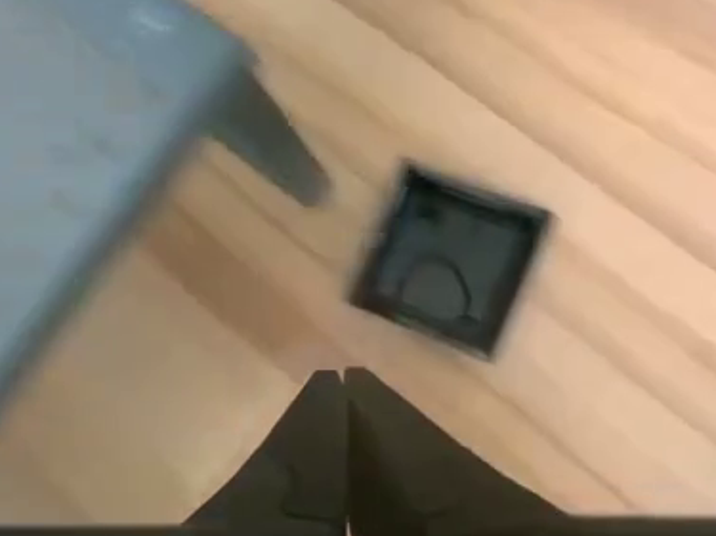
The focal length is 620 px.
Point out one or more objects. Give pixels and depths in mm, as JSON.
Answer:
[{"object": "small square plate", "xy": [445, 258], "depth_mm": 259}]

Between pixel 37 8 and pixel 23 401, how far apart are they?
8.25 inches

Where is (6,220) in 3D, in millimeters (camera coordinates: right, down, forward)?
(-83, -11, 137)

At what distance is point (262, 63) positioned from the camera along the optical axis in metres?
0.283

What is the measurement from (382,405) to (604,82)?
215 mm

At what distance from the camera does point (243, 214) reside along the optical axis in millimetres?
278

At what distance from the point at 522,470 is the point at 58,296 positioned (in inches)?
7.35

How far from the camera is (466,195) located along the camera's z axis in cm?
25.4

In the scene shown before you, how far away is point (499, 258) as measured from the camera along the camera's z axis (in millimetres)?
257

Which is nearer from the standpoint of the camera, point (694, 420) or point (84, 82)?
point (84, 82)

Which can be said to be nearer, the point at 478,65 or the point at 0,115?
the point at 0,115

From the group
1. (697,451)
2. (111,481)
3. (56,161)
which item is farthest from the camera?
(111,481)

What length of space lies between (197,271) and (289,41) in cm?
11.3

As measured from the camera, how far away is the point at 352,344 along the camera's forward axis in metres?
0.265

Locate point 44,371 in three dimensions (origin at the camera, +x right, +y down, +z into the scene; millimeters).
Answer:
(-152, 50, 282)

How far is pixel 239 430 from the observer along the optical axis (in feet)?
0.875

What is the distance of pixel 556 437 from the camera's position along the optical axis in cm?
24.7

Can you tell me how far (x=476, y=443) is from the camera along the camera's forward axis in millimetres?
252
